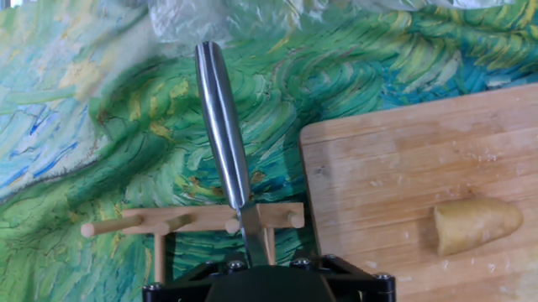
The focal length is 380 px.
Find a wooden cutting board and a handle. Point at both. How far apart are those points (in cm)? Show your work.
Wooden cutting board: pixel (397, 160), depth ≈ 33.1 cm
Handle: pixel (221, 121), depth ≈ 25.3 cm
Gap in the image plane ≈ 14.5 cm
Depth gap = 33.1 − 25.3 = 7.8 cm
Distance = √(gap in the image plane² + depth gap²) = √(14.5² + 7.8²) = 16.5 cm
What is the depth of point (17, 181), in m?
0.334
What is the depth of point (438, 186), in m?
0.330
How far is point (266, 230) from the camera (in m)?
0.332
